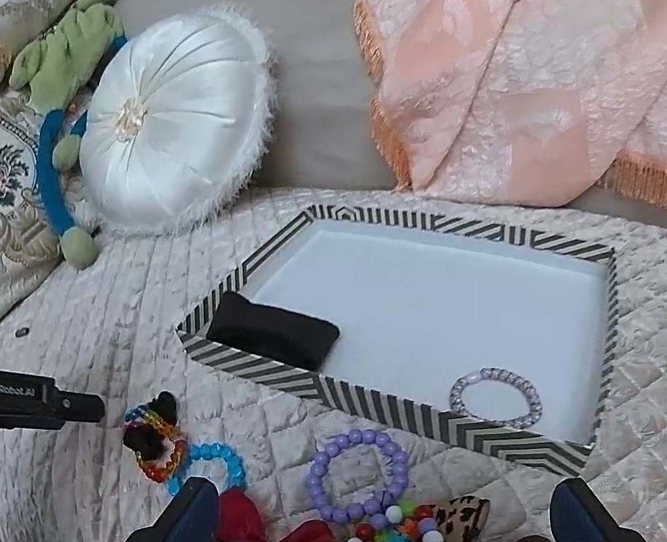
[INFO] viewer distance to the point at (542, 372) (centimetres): 28.5
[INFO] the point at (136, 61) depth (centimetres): 60.2
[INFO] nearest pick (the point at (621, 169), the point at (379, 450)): point at (379, 450)
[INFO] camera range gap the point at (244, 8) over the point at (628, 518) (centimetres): 43.7
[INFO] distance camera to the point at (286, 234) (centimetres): 47.6
